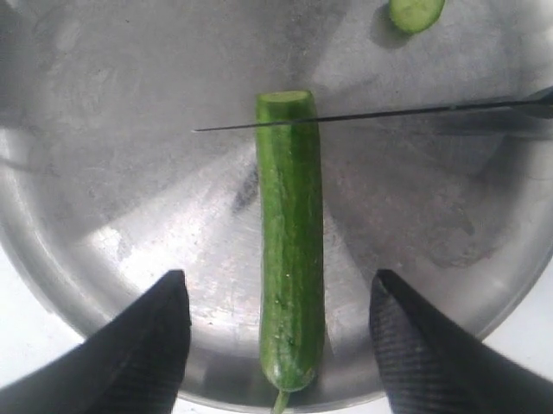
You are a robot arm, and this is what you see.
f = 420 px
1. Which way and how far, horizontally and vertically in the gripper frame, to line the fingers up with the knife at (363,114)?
0.039 metres right; 0.035 metres up
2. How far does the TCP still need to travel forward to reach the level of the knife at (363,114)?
0.093 metres
